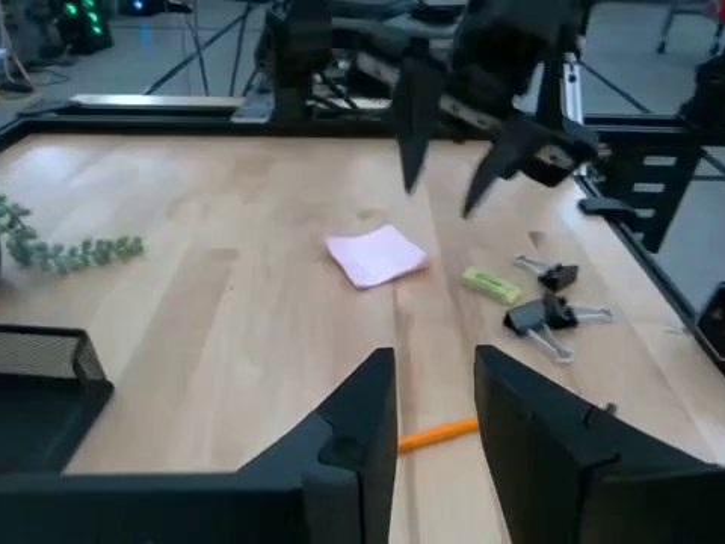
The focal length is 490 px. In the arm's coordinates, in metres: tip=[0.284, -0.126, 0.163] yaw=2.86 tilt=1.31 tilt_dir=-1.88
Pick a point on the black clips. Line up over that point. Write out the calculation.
Black clips: pixel (547, 309)
Where the gripper would land: below the image
Gap right in the image ≈ 0.127 m
Gap up in the image ≈ 0.218 m
Image right, in the arm's axes = (cos(yaw), sin(yaw)) = (cos(2.86), sin(2.86)) = (-0.961, 0.278)
Image up, in the arm's axes = (-sin(yaw), cos(yaw)) = (-0.278, -0.961)
Move = gap right × image right + gap up × image up = 0.127 × (-0.961, 0.278) + 0.218 × (-0.278, -0.961) = (-0.183, -0.174) m
Target = tip + move = (0.284, -0.126) + (-0.183, -0.174) = (0.101, -0.300) m
Distance to move = √((-0.183)² + (-0.174)²) = 0.253 m
Lined up to begin with (within 0.02 m)? 0.253 ≥ 0.02, so no
